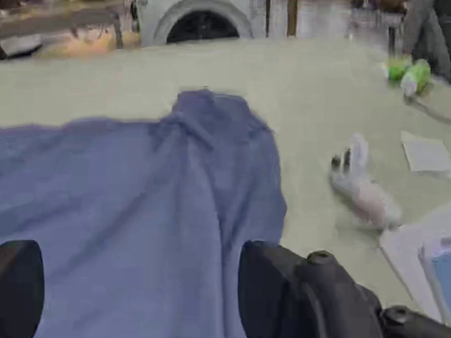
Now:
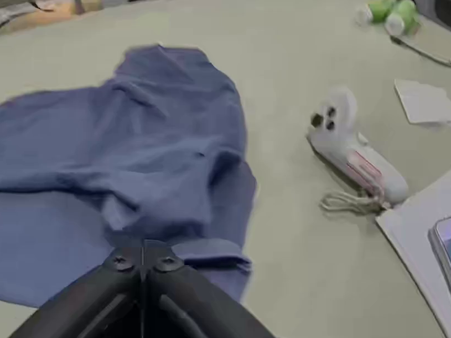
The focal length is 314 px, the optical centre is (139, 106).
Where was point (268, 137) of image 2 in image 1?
[295, 173]
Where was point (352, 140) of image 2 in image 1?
[363, 178]
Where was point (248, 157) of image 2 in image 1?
[281, 187]
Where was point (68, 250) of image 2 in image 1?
[139, 247]
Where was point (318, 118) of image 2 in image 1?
[337, 159]
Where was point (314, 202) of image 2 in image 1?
[330, 223]
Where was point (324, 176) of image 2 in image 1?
[339, 205]
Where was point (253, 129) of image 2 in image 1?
[284, 166]
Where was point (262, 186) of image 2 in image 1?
[291, 210]
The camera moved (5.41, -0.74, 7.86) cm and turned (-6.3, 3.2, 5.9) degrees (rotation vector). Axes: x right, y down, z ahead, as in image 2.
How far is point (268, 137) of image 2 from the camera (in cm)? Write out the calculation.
Match in image 1: (295, 173)
Lens distortion: too large to triangulate
Estimated depth ≈ 32.2 cm
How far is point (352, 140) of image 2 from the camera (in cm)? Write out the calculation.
Match in image 1: (363, 178)
Lens distortion: too large to triangulate
Estimated depth ≈ 24.4 cm
